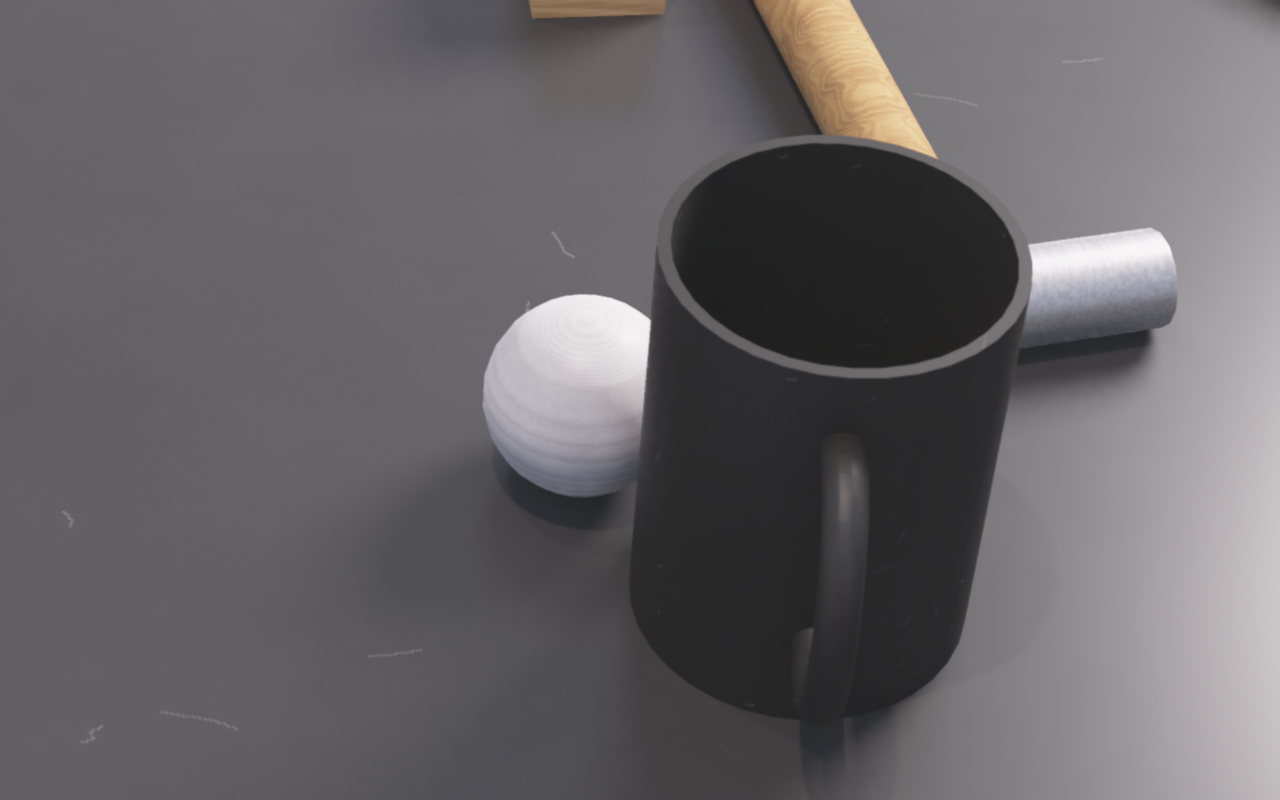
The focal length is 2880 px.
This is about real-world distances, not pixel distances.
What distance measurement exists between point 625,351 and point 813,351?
0.046m

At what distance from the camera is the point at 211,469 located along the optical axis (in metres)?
0.717

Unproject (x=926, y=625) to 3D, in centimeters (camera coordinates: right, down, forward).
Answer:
(6.6, 5.2, 66.0)

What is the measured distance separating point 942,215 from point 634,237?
0.509 ft

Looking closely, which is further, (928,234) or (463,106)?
(463,106)

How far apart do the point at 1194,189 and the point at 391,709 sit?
30.0 centimetres

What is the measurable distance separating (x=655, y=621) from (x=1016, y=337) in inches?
4.56

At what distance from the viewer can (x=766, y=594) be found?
64.2cm

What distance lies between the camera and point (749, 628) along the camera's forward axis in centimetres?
65.1

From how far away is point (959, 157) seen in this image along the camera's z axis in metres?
0.829

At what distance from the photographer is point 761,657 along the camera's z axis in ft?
2.153

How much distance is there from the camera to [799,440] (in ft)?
1.998

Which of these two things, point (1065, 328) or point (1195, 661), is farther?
point (1065, 328)

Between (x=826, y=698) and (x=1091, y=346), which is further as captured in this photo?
(x=1091, y=346)

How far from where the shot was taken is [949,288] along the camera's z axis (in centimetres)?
66.5

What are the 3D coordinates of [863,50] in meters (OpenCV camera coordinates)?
(0.064, -0.100, 0.822)

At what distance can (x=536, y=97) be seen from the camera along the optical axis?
83.8 cm
